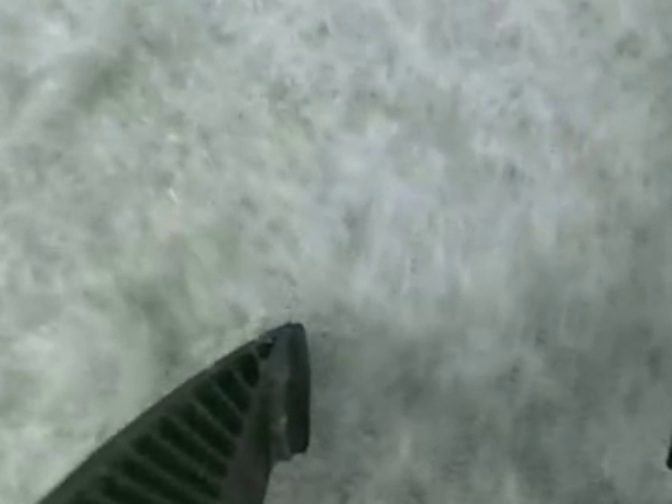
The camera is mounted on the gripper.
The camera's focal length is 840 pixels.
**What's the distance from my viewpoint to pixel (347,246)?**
About 123 millimeters.

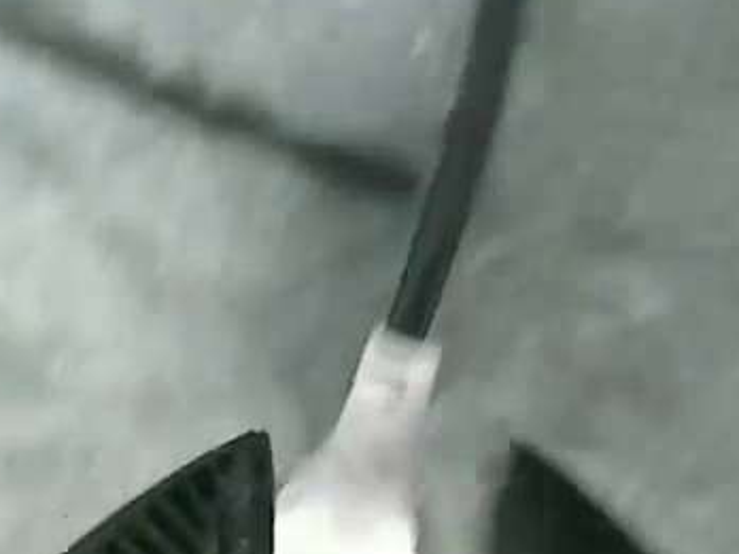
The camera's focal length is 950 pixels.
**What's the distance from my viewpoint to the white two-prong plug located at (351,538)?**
About 127 millimeters.

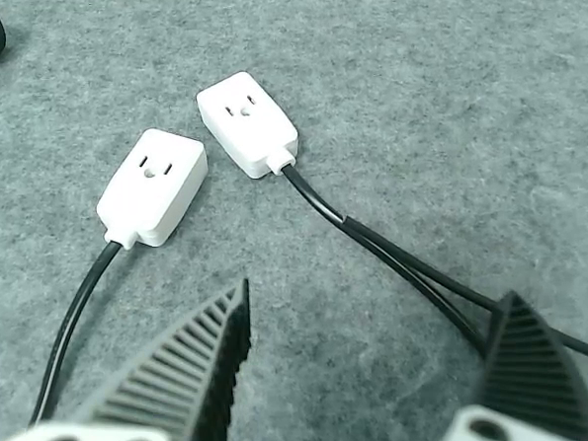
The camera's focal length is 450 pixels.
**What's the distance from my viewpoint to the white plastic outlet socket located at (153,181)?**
About 187 millimeters.

